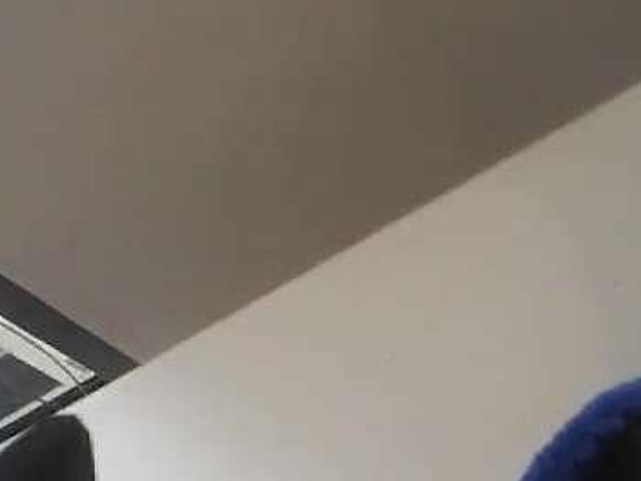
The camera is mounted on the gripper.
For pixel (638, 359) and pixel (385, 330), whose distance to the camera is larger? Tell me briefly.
pixel (385, 330)
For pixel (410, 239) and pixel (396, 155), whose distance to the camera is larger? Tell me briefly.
pixel (396, 155)
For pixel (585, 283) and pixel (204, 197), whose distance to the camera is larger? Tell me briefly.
pixel (204, 197)
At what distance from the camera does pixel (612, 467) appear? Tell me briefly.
Maybe 11.1 cm.
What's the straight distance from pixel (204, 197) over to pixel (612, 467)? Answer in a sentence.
That's roughly 73.5 cm.
